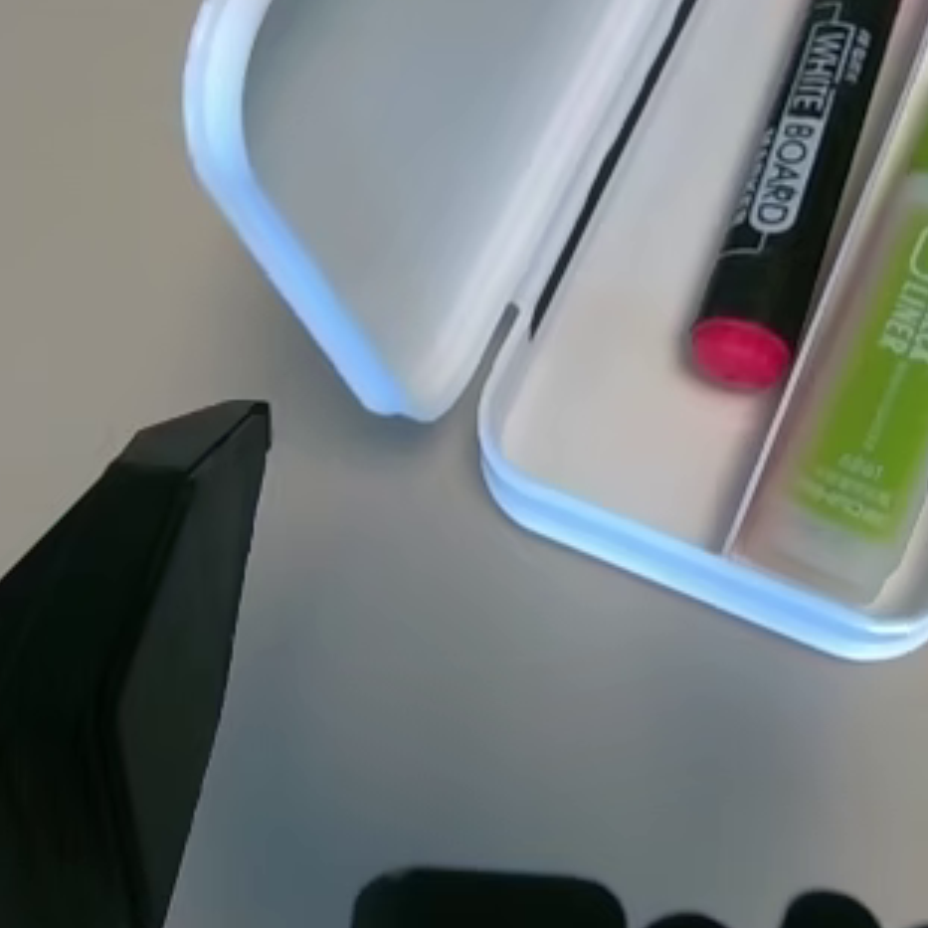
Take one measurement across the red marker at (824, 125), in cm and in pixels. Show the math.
Real span ≈ 1.7 cm
Endpoints: (772, 108), (860, 138)
Span in the image = sqrt((860 - 772)^2 + (138 - 108)^2) = 93 px
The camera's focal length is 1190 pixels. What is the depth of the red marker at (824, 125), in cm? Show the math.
Depth = focal length * real span / span in the image = 1190 * 1.7 / 93 = 21.8 cm
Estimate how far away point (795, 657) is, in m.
0.192
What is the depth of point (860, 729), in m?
0.186
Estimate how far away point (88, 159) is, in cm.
24.4
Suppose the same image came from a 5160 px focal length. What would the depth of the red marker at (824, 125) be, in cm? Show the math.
Depth = focal length * real span / span in the image = 5160 * 1.7 / 93 = 94.3 cm
